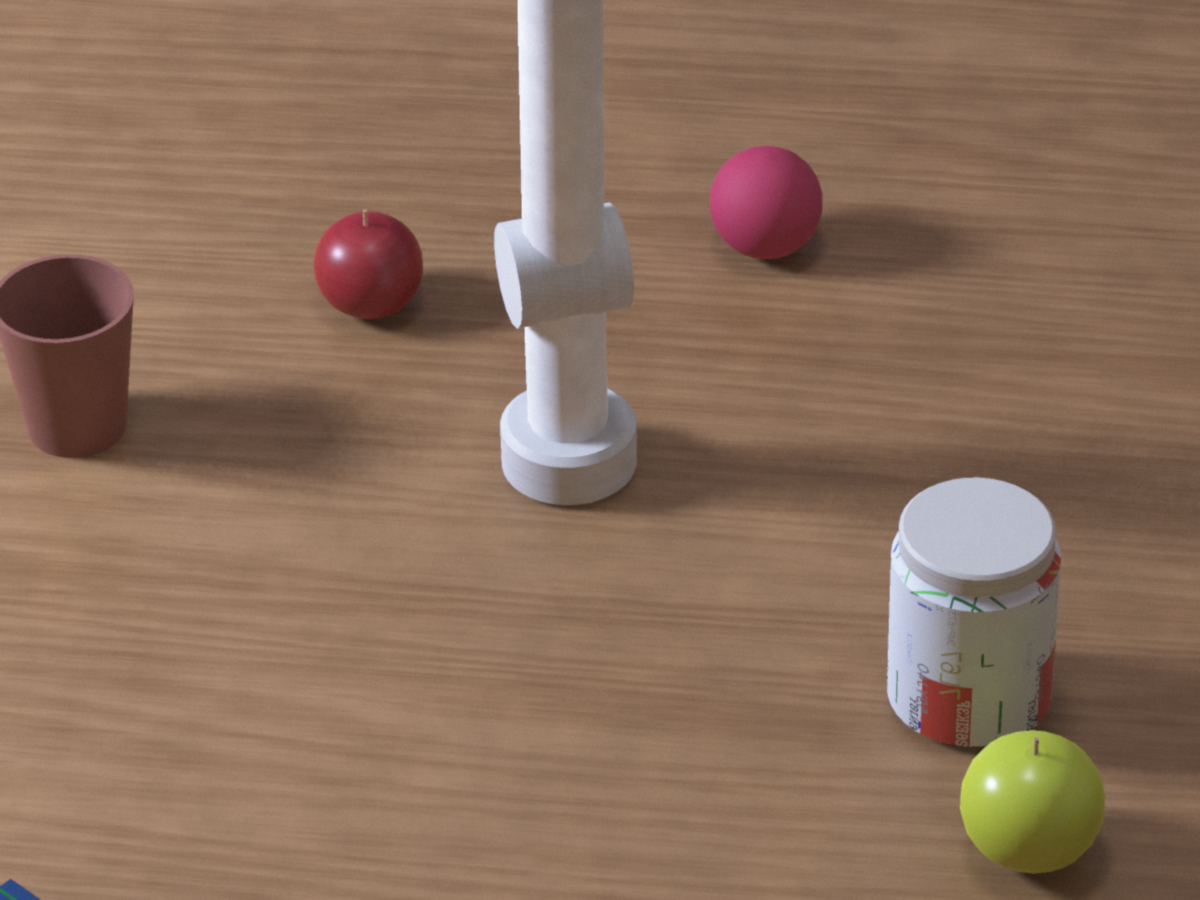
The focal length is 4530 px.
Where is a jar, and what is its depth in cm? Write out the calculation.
Position in the image: (973, 612)
Edge pixels: (969, 746), (979, 478)
Apparent size = √((979 − 969)² + (746 − 478)²) = 268 px
Physical size ≈ 13.9 cm
Distance from the camera = focal length × physical size / apparent size = 4530 × 13.9 / 268 = 235.0 cm
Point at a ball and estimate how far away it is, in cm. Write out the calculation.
Position in the image: (766, 202)
Edge pixels: (710, 202), (822, 202)
Apparent size = 822 − 710 = 112 px
Physical size ≈ 6.5 cm
Distance from the camera = focal length × physical size / apparent size = 4530 × 6.5 / 112 = 262.9 cm
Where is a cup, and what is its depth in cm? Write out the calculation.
Position in the image: (69, 350)
Edge pixels: (67, 254), (67, 457)
Apparent size = 457 − 254 = 203 px
Physical size ≈ 11.4 cm
Distance from the camera = focal length × physical size / apparent size = 4530 × 11.4 / 203 = 254.4 cm
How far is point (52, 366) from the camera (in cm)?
249.4
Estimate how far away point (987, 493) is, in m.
2.33
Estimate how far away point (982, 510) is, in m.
2.32
